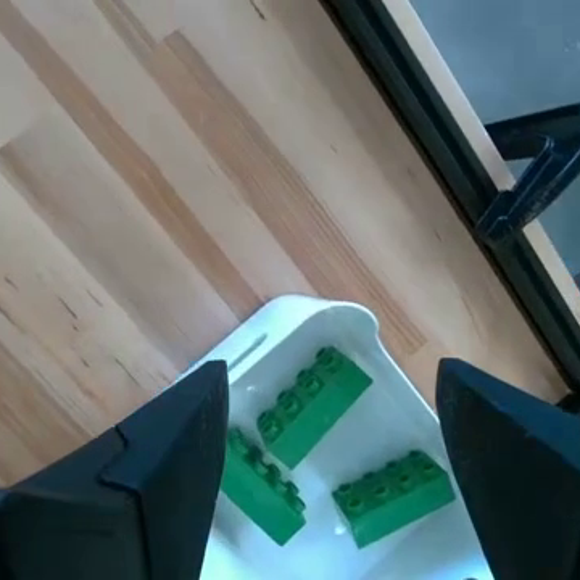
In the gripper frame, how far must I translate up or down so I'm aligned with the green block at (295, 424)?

In tool coordinates, the vertical delta from the gripper's pointing axis to the green block at (295, 424) is 4.2 inches down.

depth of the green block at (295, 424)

From the viewpoint of this photo, the green block at (295, 424) is 10.9 inches away.

